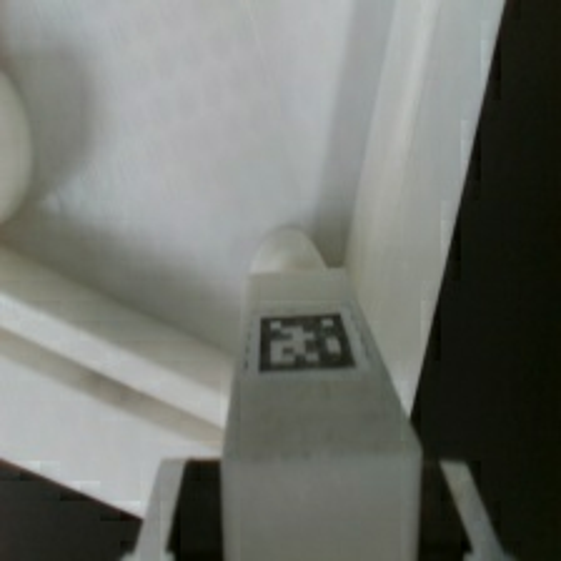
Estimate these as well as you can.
### Camera-to-point (116, 454) range in centimetres? Answer in a sentence.
The camera sees point (116, 454) at a depth of 13.2 centimetres.

### Camera-to-point (53, 502) range in centimetres? Answer in a sentence.
The depth of point (53, 502) is 16.1 centimetres.

### I'd like to know the distance between point (66, 241) and point (116, 454). (in centimetres) Answer in a sentence.
Measured point to point, point (66, 241) and point (116, 454) are 5.0 centimetres apart.

